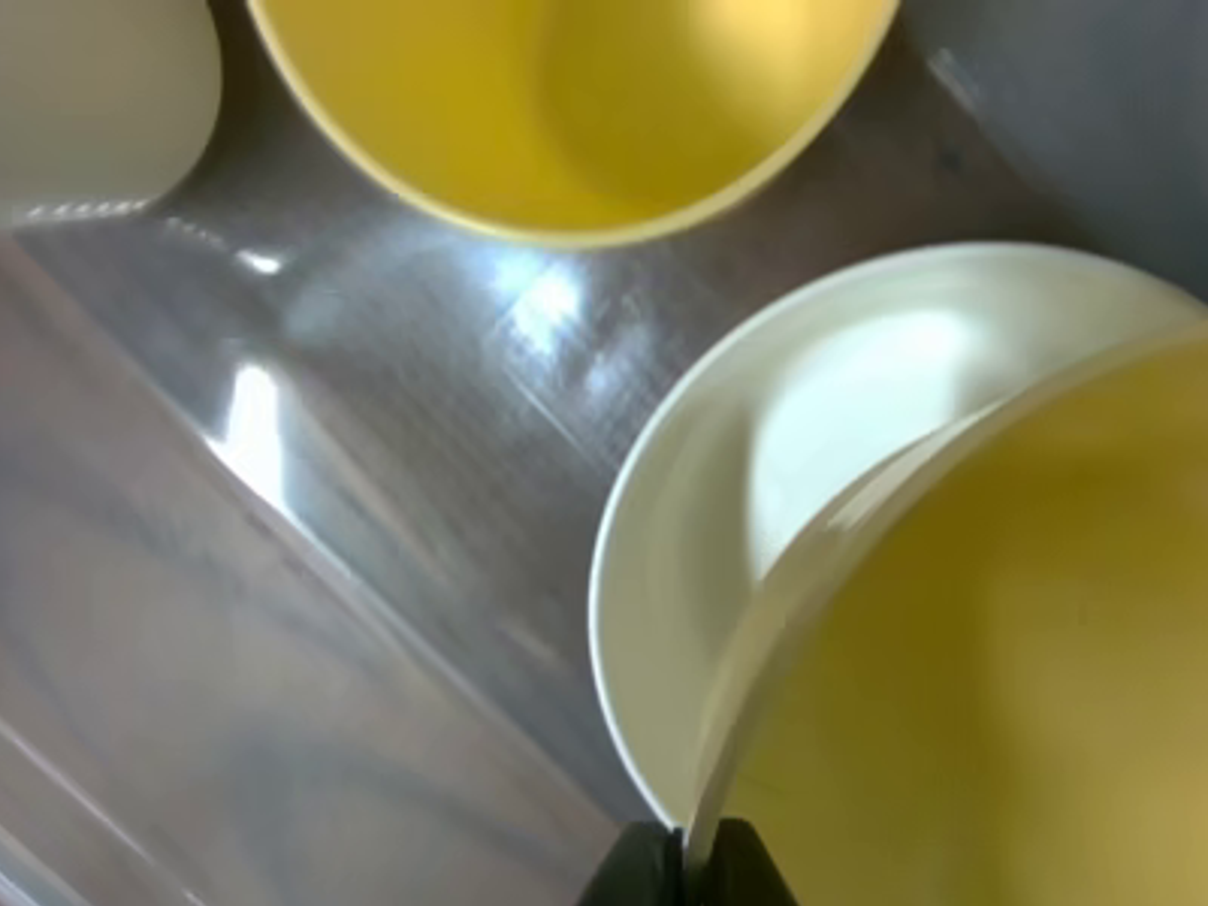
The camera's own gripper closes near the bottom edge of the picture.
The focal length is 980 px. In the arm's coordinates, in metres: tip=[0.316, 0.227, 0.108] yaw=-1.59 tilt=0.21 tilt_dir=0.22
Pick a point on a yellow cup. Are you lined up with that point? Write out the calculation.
Yellow cup: pixel (572, 122)
Where the gripper would land: (709, 598)
Gap right in the picture ≈ -0.028 m
Gap up in the picture ≈ 0.092 m
Picture right, in the arm's axes = (cos(yaw), sin(yaw)) = (cos(-1.59), sin(-1.59)) = (-0.019, -1.000)
Picture up, in the arm's axes = (-sin(yaw), cos(yaw)) = (1.000, -0.019)
Move = gap right × picture right + gap up × picture up = -0.028 × (-0.019, -1.000) + 0.092 × (1.000, -0.019) = (0.093, 0.026) m
Goal = tip + move = (0.316, 0.227) + (0.093, 0.026) = (0.409, 0.253) m
Length of the move = √(0.093² + 0.026²) = 0.097 m
Lined up (within 0.02 m)? 0.097 ≥ 0.02, so no
